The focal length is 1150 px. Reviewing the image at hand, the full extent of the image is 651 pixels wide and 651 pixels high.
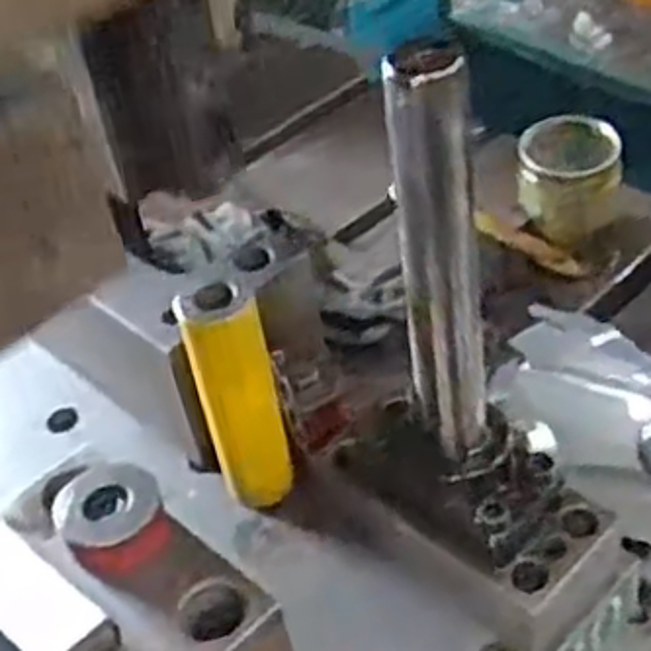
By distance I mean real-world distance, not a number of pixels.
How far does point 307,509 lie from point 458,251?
0.22 meters

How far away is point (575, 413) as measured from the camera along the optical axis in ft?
2.25

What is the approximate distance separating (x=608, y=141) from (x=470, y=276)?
0.47 metres

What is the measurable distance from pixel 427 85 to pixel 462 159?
0.04 metres

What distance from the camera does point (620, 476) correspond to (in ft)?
2.24

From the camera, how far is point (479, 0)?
7.352 feet

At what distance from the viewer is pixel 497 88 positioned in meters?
2.12

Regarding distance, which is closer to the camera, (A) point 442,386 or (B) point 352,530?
(A) point 442,386

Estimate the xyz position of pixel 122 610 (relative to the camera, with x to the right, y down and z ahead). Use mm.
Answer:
(-83, 117, 478)

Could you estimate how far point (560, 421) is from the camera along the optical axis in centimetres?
69.2

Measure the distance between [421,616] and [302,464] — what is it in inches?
4.26

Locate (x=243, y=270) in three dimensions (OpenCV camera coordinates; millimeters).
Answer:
(-46, -31, 653)

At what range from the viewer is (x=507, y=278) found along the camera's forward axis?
3.087ft

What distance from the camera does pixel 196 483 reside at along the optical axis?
26.43 inches

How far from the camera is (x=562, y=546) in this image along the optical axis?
0.55 m

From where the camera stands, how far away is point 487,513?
0.54 meters

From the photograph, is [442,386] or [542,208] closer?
[442,386]

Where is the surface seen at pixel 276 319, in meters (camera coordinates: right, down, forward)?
(-0.027, -0.003, 0.650)

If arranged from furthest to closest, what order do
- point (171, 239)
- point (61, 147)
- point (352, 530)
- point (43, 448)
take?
point (171, 239) > point (43, 448) > point (352, 530) > point (61, 147)

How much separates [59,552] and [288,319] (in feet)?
0.68

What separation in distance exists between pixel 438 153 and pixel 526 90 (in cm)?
169.6

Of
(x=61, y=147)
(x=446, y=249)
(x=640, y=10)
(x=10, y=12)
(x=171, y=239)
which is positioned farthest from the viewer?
(x=640, y=10)

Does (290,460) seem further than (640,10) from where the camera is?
No
